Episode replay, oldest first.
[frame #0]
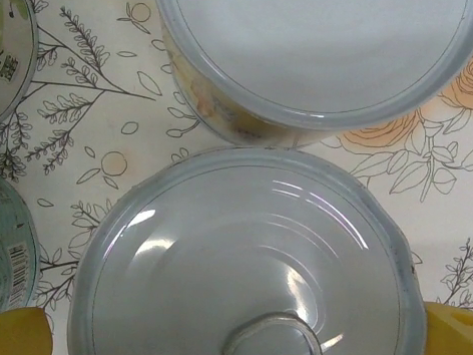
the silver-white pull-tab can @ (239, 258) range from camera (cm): 8.0
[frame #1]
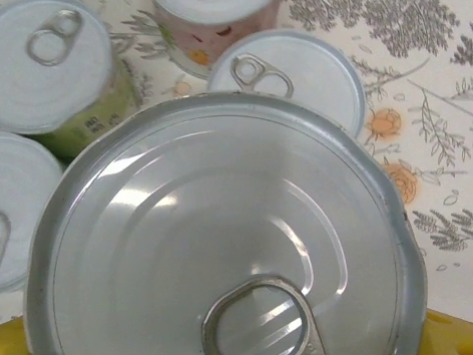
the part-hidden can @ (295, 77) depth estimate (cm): 18.6
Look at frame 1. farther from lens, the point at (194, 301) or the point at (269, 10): point at (269, 10)
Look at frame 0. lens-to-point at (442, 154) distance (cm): 14.9
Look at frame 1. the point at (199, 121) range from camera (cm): 7.8
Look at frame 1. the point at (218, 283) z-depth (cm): 7.4
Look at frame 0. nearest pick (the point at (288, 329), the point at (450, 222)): point at (288, 329)
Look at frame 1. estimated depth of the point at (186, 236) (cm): 7.5
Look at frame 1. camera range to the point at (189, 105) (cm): 7.8
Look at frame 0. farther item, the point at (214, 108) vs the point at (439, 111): point at (439, 111)
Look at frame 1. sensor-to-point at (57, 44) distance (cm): 18.9
